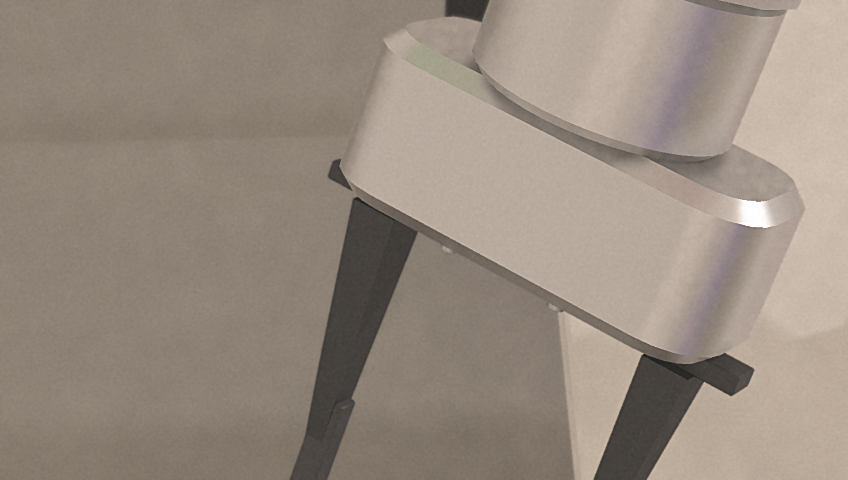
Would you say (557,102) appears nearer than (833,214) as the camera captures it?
Yes

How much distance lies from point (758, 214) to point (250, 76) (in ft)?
5.247

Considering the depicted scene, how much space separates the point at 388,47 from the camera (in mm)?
589

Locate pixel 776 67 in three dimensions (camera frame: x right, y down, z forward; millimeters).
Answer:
(181, -89, 1138)

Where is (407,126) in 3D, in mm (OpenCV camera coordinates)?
(-4, -30, 586)

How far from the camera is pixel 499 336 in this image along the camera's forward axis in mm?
1938

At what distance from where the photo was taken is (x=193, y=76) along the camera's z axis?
2.128m

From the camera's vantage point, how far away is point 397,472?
1.851 m

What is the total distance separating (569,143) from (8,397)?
1.397 m

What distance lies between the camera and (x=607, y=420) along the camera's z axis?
3.289ft

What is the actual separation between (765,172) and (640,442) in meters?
0.079

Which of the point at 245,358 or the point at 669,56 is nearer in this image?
the point at 669,56

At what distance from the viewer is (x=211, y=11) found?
2182mm

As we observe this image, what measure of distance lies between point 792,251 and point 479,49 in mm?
517

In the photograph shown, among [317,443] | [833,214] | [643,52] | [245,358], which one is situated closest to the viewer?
[643,52]

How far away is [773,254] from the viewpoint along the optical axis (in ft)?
1.876

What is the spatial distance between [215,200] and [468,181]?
1467 mm

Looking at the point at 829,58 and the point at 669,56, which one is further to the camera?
the point at 829,58

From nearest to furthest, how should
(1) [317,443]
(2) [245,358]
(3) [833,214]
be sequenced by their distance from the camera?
1. (1) [317,443]
2. (3) [833,214]
3. (2) [245,358]

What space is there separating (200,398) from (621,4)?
1.388 meters

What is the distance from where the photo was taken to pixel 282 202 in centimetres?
203.1

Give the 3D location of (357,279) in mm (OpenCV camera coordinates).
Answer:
(-19, 11, 625)

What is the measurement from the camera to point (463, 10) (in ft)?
6.417
